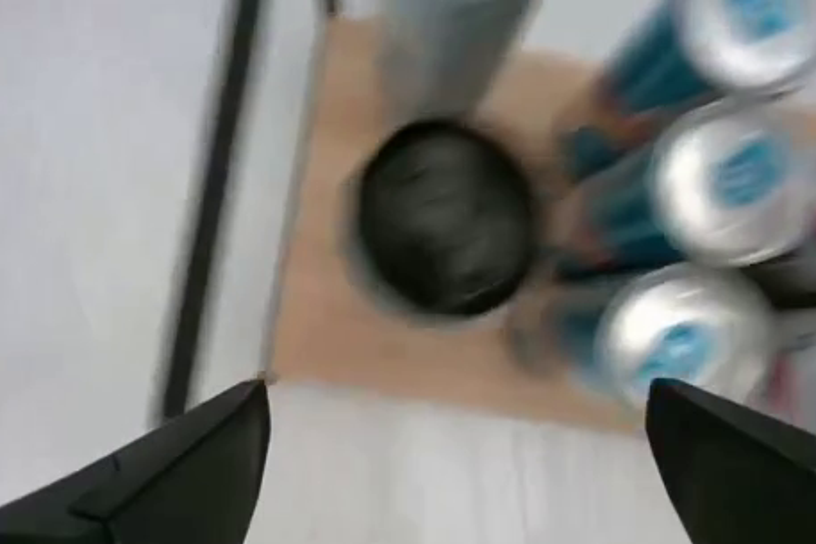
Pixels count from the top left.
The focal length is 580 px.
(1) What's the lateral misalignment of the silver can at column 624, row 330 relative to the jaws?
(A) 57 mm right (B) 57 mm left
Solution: A
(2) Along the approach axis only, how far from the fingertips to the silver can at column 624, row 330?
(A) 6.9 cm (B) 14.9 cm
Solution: A
